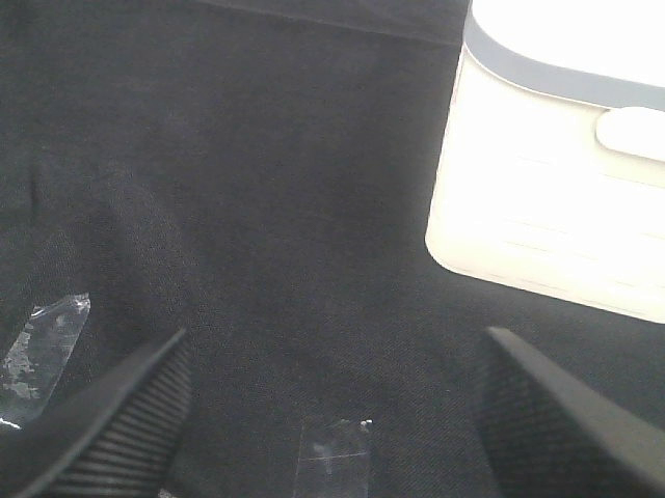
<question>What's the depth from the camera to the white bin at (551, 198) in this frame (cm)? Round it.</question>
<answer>33 cm.</answer>
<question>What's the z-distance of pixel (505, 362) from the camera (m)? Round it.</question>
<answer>0.10 m or so.</answer>
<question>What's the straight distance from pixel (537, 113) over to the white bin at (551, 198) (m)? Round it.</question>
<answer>Around 0.07 m, point to point.</answer>
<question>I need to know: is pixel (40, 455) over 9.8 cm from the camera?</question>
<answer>no</answer>
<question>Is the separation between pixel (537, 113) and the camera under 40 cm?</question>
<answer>yes</answer>
